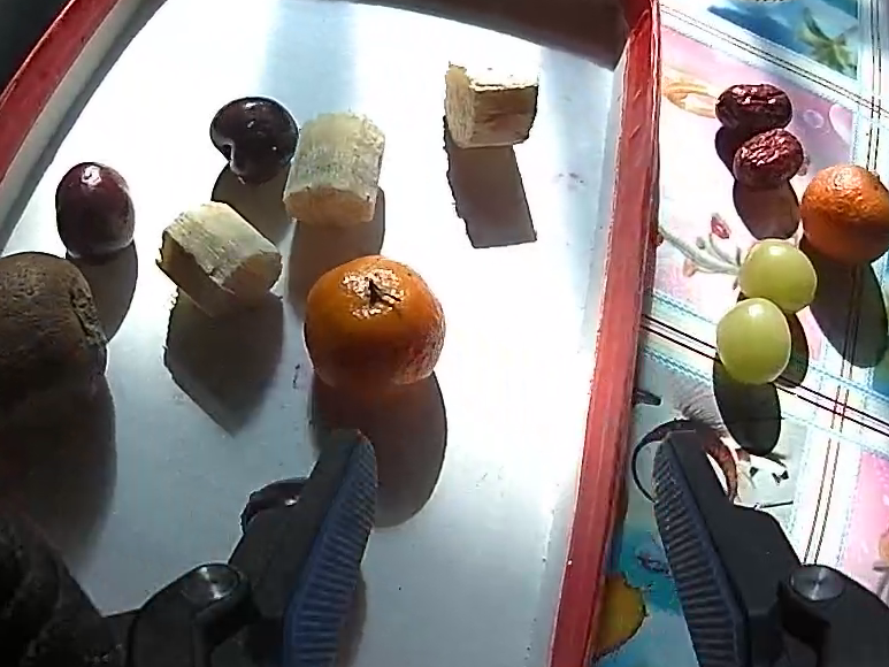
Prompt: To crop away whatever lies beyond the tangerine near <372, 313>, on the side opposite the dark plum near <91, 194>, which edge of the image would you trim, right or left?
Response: Right.

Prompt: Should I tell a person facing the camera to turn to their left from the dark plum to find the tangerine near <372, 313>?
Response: Yes.

